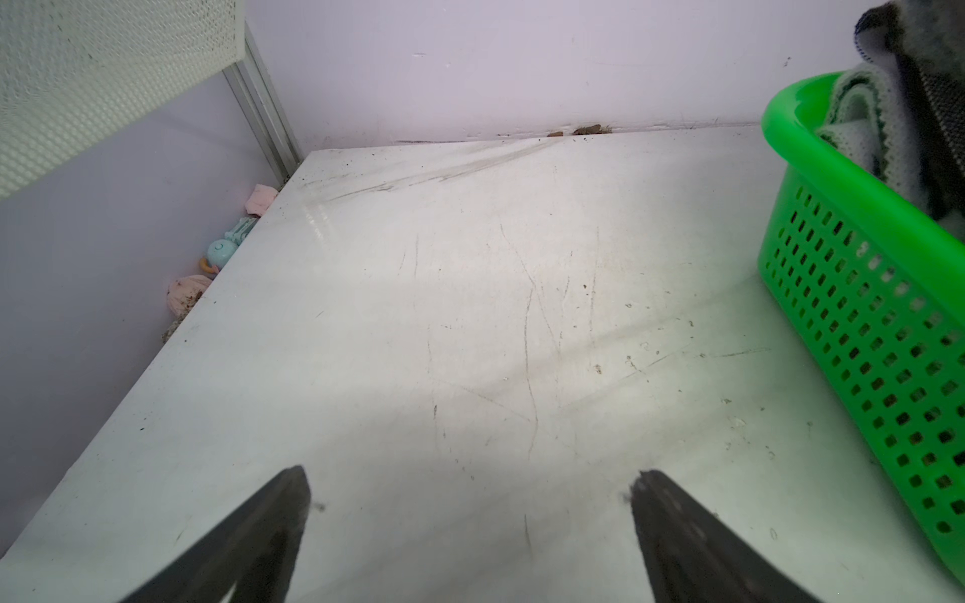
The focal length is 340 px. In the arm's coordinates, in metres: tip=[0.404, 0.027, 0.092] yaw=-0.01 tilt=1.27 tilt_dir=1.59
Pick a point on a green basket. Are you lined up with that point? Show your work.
Green basket: pixel (862, 267)
Going straight down, the gripper lands at: (494, 551)
Gap right in the picture ≈ 0.171 m
Gap up in the picture ≈ 0.083 m
Picture right, in the arm's axes = (cos(yaw), sin(yaw)) = (cos(-0.01), sin(-0.01)) = (1.000, -0.010)
Picture up, in the arm's axes = (-sin(yaw), cos(yaw)) = (0.010, 1.000)
Move = gap right × picture right + gap up × picture up = 0.171 × (1.000, -0.010) + 0.083 × (0.010, 1.000) = (0.172, 0.081) m
Goal = tip + move = (0.404, 0.027) + (0.172, 0.081) = (0.576, 0.108) m
Length of the move = √(0.172² + 0.081²) = 0.190 m
Lined up (within 0.02 m)? 0.190 ≥ 0.02, so no
